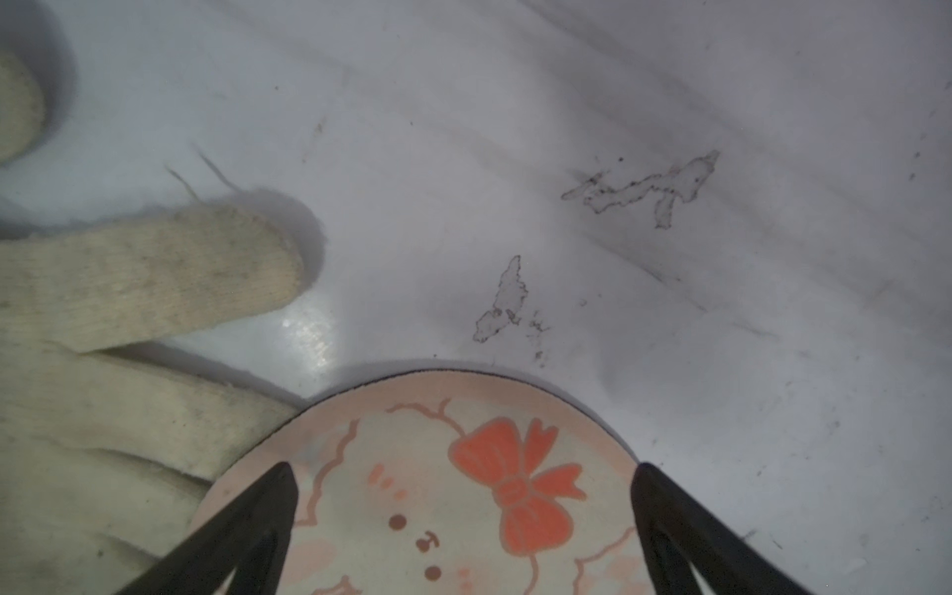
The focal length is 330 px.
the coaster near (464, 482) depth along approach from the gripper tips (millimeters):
11
